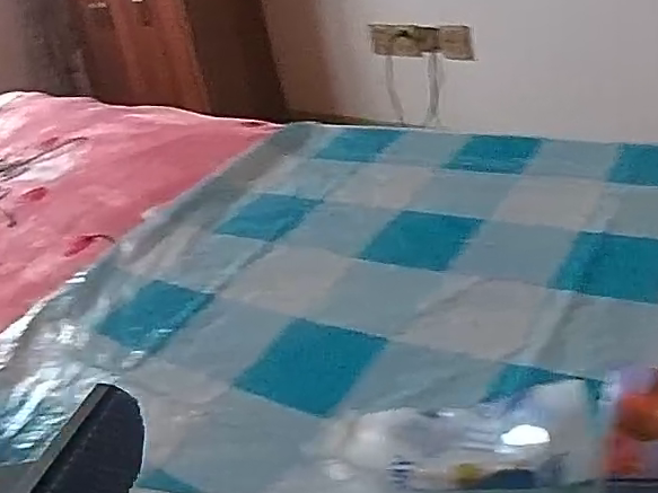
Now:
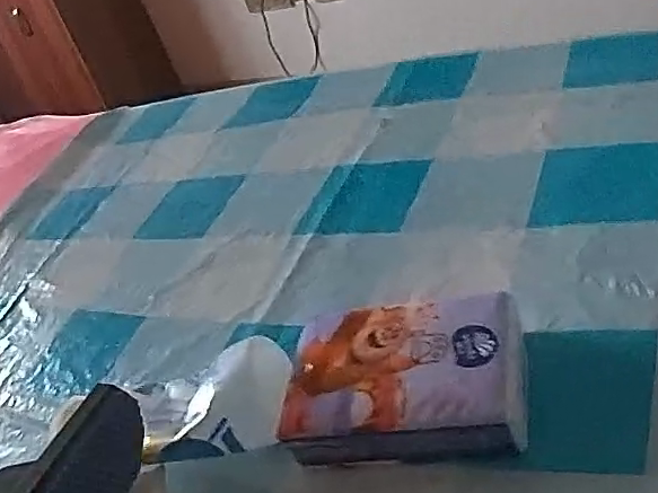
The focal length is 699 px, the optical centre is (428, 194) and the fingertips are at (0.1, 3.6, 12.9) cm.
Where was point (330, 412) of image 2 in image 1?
out of view
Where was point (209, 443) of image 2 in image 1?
[533, 476]
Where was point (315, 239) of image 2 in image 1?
[575, 296]
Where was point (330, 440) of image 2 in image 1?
[656, 483]
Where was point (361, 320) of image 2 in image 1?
out of view
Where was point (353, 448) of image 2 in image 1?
out of view
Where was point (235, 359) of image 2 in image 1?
[564, 398]
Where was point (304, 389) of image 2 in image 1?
[630, 434]
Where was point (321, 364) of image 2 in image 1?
[644, 414]
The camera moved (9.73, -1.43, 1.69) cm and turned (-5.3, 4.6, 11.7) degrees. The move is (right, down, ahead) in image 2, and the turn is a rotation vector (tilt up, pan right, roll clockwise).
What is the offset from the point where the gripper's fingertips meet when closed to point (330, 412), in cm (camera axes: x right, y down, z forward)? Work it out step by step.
Match in image 1: out of view, so can't triangulate
Depth by eye ≈ 19.1 cm
Right of the camera ≈ -2.8 cm
Down from the camera ≈ 6.2 cm
Offset = (right, down, depth) − fingertips = (-2.8, 6.2, 19.1) − (0.1, 3.6, 12.9) = (-2.9, 2.6, 6.2) cm
Would closing now pinch that exact spot? no
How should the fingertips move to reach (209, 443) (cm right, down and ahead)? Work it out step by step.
Match in image 1: (533, 476)
Lens distortion: too large to triangulate
Depth by eye ≈ 19.3 cm
Right of the camera ≈ -6.6 cm
Down from the camera ≈ 7.5 cm
Offset = (right, down, depth) − fingertips = (-6.6, 7.5, 19.3) − (0.1, 3.6, 12.9) = (-6.7, 3.9, 6.4) cm
Would closing now pinch that exact spot? no
